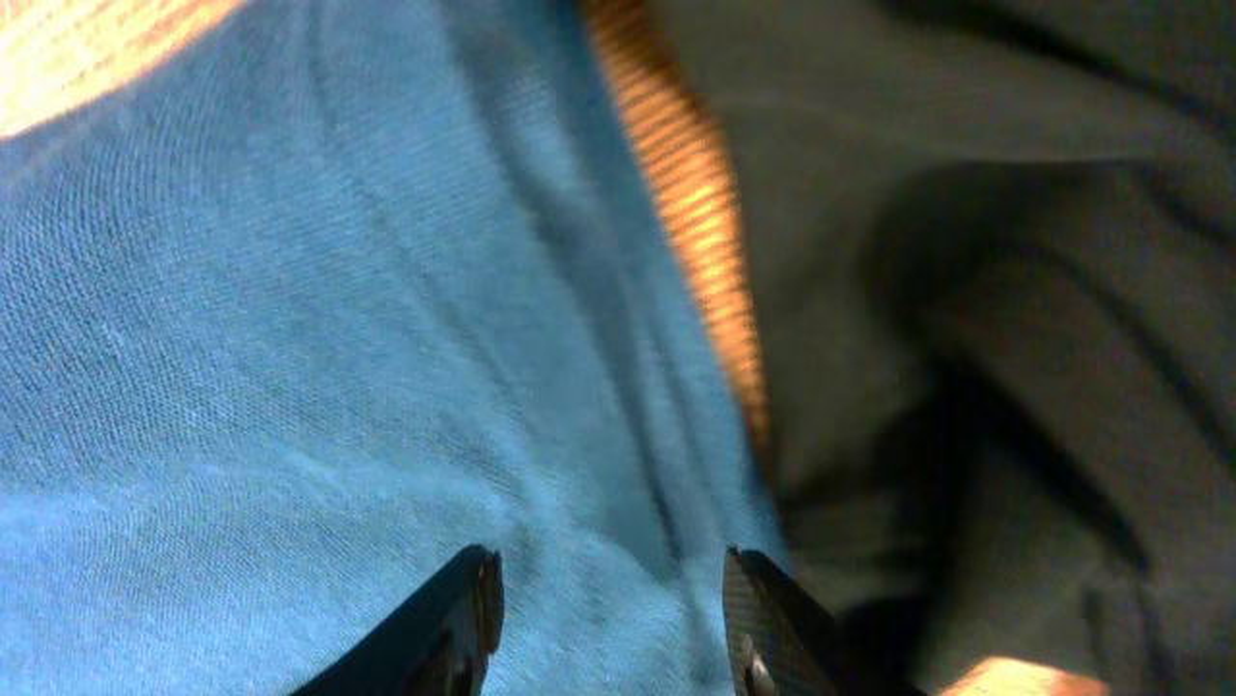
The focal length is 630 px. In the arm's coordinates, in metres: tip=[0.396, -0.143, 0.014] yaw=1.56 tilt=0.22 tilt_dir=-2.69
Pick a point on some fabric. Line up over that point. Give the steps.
Fabric: at (980, 144)
Spot straight below the gripper: (622, 513)
Error right in the image ~ 0.048 m
Error up in the image ~ 0.064 m
Image right, in the arm's axes = (cos(yaw), sin(yaw)) = (cos(1.56), sin(1.56)) = (0.011, 1.000)
Image up, in the arm's axes = (-sin(yaw), cos(yaw)) = (-1.000, 0.011)
Move = error right * image right + error up * image up = 0.048 * (0.011, 1.000) + 0.064 * (-1.000, 0.011) = (-0.063, 0.049) m
Target = tip + move = (0.396, -0.143) + (-0.063, 0.049) = (0.333, -0.094) m
Length of the move = sqrt((-0.063)**2 + 0.049**2) = 0.080 m
Lined up already (within 0.02 m)? 0.080 >= 0.02, so no
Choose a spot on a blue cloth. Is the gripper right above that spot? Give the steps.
Blue cloth: at (358, 366)
Spot straight below the gripper: (622, 513)
Error right in the image ~ -0.047 m
Error up in the image ~ 0.026 m
Image right, in the arm's axes = (cos(yaw), sin(yaw)) = (cos(1.56), sin(1.56)) = (0.011, 1.000)
Image up, in the arm's axes = (-sin(yaw), cos(yaw)) = (-1.000, 0.011)
Move = error right * image right + error up * image up = -0.047 * (0.011, 1.000) + 0.026 * (-1.000, 0.011) = (-0.027, -0.047) m
Target = tip + move = (0.396, -0.143) + (-0.027, -0.047) = (0.369, -0.190) m
Length of the move = sqrt((-0.027)**2 + (-0.047)**2) = 0.054 m
Lined up (within 0.02 m)? 0.054 >= 0.02, so no
